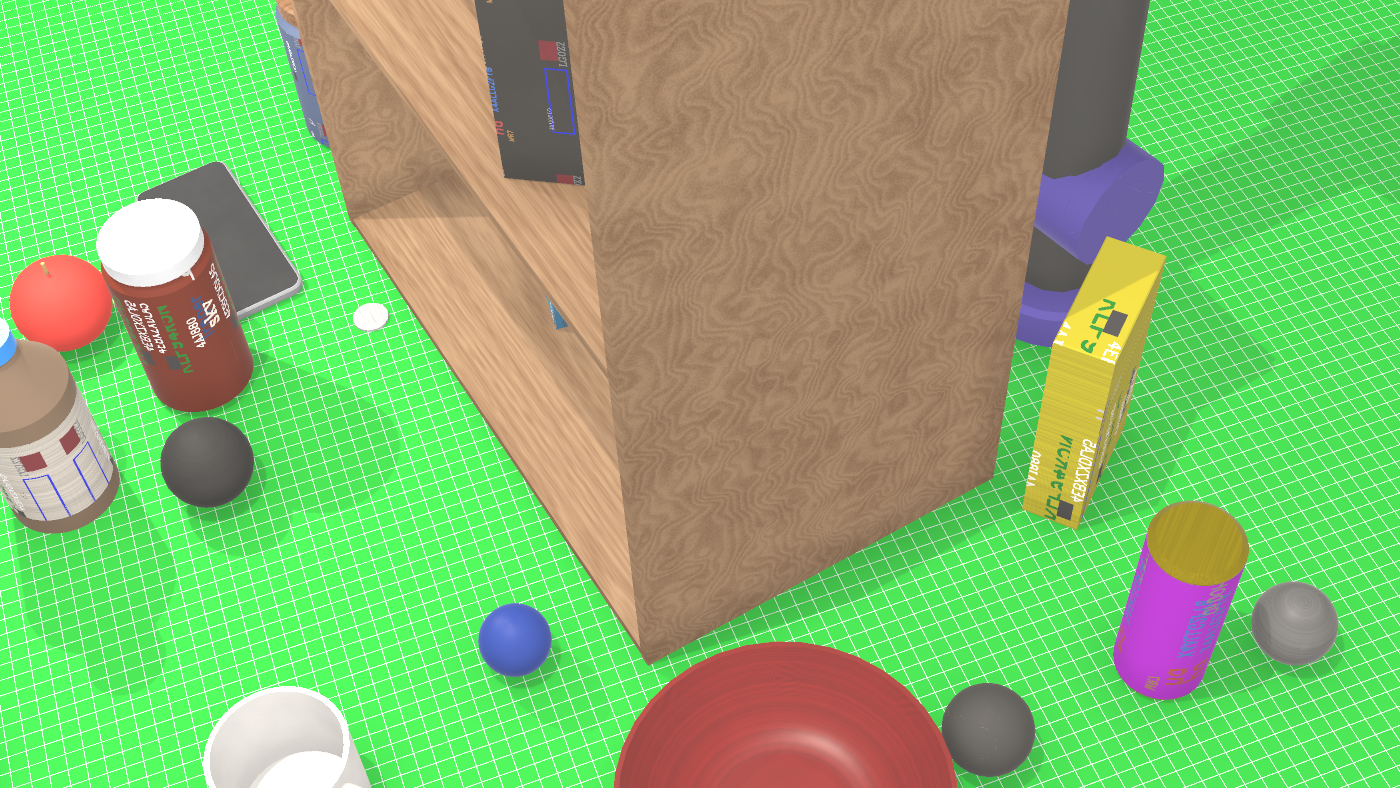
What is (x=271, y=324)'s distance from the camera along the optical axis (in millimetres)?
1265

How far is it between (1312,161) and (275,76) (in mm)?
770

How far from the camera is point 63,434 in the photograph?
1109 mm

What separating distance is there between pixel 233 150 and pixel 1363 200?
2.666ft

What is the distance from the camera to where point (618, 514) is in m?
1.152

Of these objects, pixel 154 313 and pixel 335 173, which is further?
pixel 335 173

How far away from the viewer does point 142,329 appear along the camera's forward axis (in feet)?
3.770

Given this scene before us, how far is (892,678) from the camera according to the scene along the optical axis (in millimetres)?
1040

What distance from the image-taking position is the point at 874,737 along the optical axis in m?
1.046

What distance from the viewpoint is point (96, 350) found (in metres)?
1.256

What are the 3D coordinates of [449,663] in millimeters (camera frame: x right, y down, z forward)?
(-149, 160, 1101)

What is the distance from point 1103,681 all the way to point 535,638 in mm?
330

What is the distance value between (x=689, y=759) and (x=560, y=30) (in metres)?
0.419

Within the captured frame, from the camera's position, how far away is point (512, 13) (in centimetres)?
87.0

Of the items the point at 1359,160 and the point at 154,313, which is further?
the point at 1359,160

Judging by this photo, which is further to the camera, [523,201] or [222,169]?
[222,169]

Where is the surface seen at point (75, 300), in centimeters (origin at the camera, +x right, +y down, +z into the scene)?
(-40.9, -6.1, 121.7)
